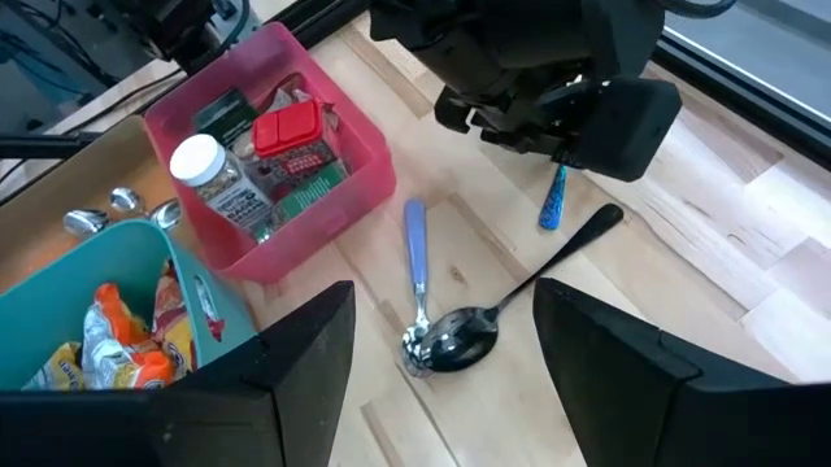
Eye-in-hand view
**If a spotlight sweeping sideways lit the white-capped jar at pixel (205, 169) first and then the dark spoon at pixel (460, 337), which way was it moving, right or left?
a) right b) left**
a

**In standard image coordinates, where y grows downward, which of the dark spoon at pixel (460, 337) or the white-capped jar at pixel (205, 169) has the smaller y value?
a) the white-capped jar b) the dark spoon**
a

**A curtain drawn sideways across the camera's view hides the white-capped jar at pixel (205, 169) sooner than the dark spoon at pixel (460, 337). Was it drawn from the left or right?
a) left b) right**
a

